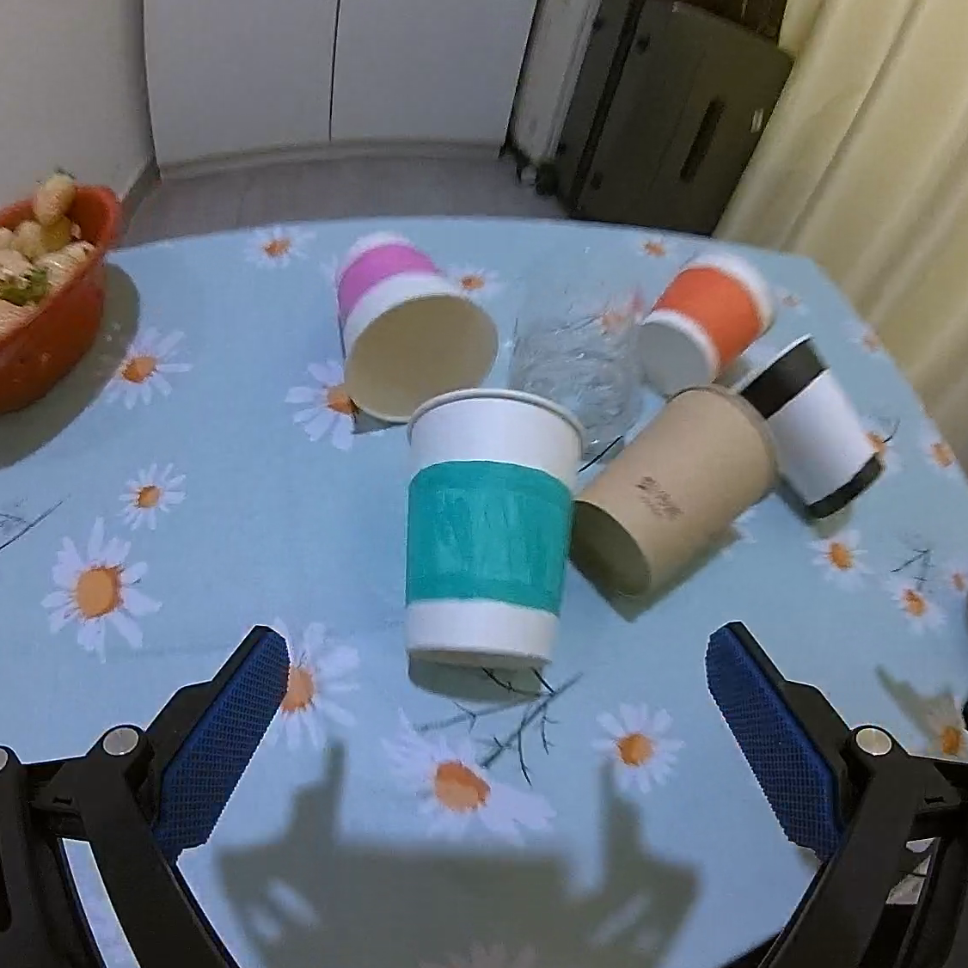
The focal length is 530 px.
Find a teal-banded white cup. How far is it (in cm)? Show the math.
Position in the image: (488, 537)
Edge pixels: (407, 522), (570, 535)
Apparent size = √((570 − 407)² + (535 − 522)²) = 164 px
True size ≈ 5.9 cm
Distance from the camera = focal length × true size ÷ apparent size = 530 × 5.9 ÷ 164 = 19.1 cm
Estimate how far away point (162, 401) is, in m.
0.246
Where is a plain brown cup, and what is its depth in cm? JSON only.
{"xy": [673, 494], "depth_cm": 20.7}
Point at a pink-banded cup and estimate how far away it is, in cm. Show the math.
Position in the image: (407, 322)
Edge pixels: (346, 391), (450, 280)
Apparent size = √((450 − 346)² + (391 − 280)²) = 152 px
True size ≈ 6.9 cm
Distance from the camera = focal length × true size ÷ apparent size = 530 × 6.9 ÷ 152 = 24.1 cm
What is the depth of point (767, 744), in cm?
8.1
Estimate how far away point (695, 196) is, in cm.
105.9
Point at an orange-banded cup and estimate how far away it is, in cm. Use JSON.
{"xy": [712, 318], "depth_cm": 28.2}
